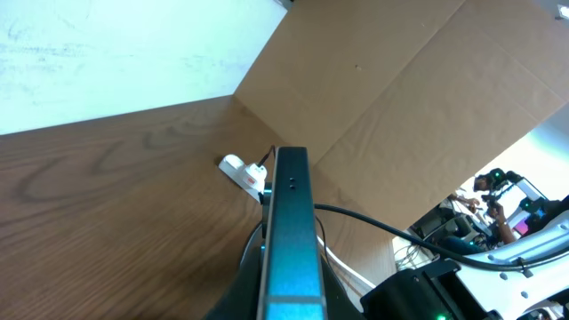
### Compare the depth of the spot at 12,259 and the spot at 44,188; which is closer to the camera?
The spot at 12,259, by the look of it.

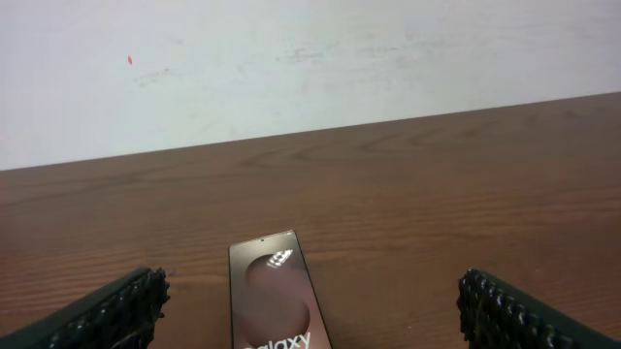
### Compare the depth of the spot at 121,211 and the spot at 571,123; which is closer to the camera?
The spot at 121,211, by the look of it.

